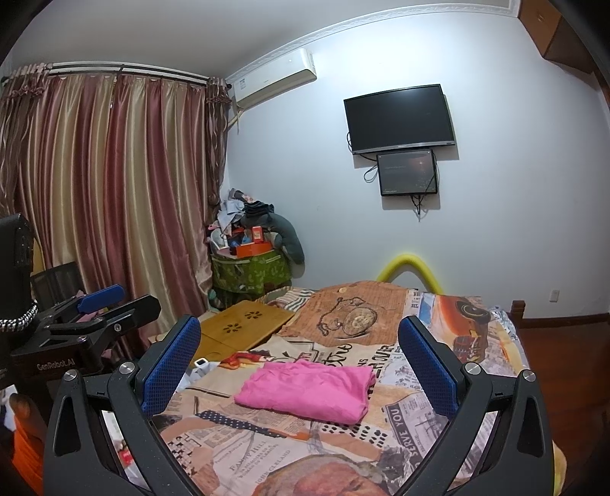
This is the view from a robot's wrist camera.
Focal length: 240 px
Q: Quick check: how far is pixel (227, 141) from pixel (328, 256)?
A: 5 feet
B: 3 feet
A: A: 5 feet
Q: Order pixel (280, 221) and pixel (113, 250) by distance to the camera: which is closest?
A: pixel (280, 221)
B: pixel (113, 250)
A: B: pixel (113, 250)
Q: Work out how far pixel (242, 126) is from the camera's viewpoint.
A: 2 feet
B: 14 feet
C: 7 feet
D: 3 feet
A: C: 7 feet
